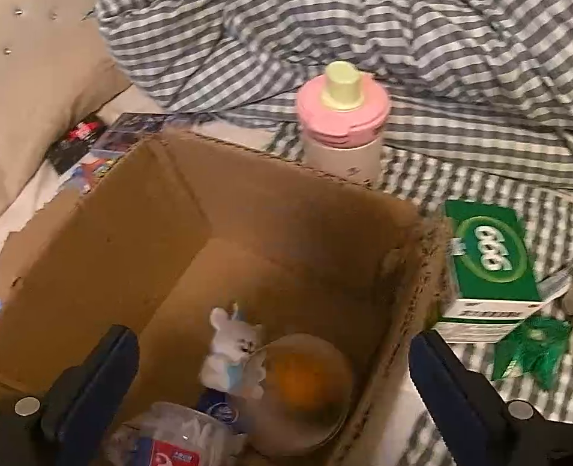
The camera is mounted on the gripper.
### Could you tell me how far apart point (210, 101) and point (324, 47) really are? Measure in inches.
Straight line: 6.6 in.

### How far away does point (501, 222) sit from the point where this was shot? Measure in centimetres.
It's roughly 26.1 cm from the lens.

